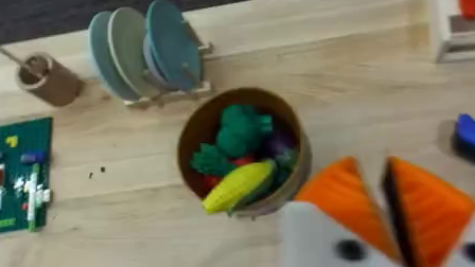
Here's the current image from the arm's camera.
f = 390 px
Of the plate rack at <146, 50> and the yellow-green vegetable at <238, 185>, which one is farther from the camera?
plate rack

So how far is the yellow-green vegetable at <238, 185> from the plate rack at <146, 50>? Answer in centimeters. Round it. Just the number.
22

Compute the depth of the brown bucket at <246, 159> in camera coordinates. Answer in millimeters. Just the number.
434

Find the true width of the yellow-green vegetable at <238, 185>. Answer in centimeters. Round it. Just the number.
3

